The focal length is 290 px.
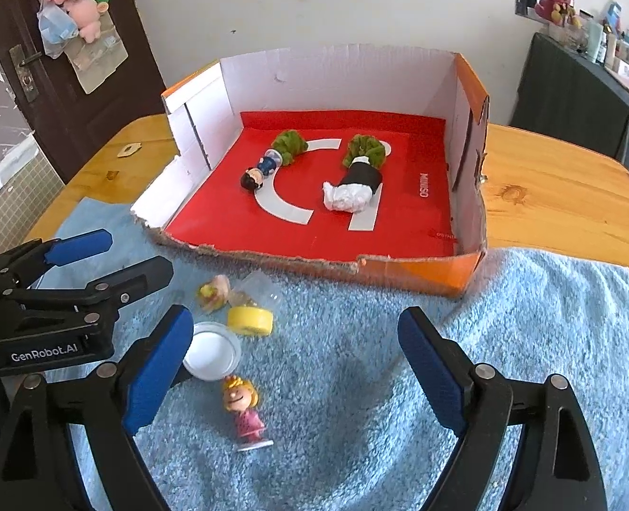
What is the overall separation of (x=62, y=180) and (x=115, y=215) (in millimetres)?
1008

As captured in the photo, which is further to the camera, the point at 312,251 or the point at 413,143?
the point at 413,143

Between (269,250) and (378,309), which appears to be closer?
(378,309)

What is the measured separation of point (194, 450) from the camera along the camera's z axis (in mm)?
147

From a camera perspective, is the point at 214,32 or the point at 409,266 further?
the point at 214,32

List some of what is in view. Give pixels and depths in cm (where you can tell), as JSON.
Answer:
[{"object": "blue towel", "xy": [438, 316], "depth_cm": 18.1}, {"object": "yellow ring", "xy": [251, 321]}, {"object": "dark-haired doll", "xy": [259, 173], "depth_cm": 26.9}, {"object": "black-and-white doll", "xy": [355, 186], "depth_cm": 23.6}, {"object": "white lid", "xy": [210, 350], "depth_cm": 17.9}, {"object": "torn cardboard box", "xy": [469, 255]}]

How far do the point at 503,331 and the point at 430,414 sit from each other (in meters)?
0.076

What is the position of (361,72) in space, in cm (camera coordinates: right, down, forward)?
(5.3, -19.1, 26.4)

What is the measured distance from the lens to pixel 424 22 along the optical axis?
2.632 feet

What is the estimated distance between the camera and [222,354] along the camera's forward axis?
0.180 m

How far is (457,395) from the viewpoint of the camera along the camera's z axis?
2.64 inches

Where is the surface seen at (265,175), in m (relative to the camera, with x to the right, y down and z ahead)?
(-0.049, -0.081, 0.285)

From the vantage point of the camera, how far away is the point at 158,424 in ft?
0.518

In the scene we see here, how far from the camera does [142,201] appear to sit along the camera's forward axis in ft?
0.758

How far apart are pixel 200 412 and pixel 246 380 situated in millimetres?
41

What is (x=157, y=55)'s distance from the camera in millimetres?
1140

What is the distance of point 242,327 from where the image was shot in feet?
0.573

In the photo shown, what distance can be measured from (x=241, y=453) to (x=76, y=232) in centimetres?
34.1
